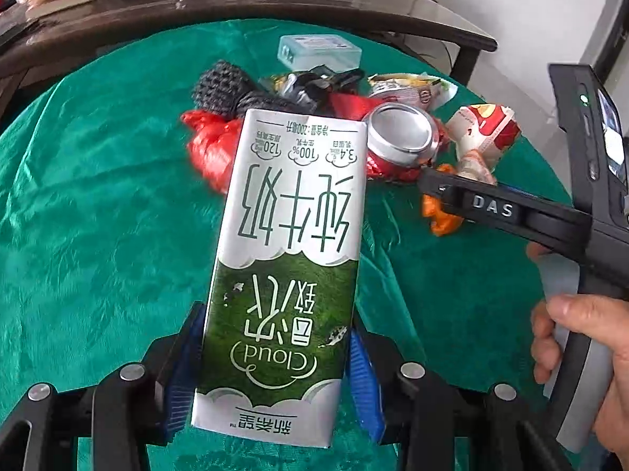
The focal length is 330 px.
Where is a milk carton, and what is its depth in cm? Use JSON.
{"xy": [283, 270], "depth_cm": 10.3}
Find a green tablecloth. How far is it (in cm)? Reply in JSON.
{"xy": [72, 249], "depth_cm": 18.5}
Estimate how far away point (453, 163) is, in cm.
27.6
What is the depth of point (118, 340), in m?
0.157
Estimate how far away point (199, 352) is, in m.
0.099
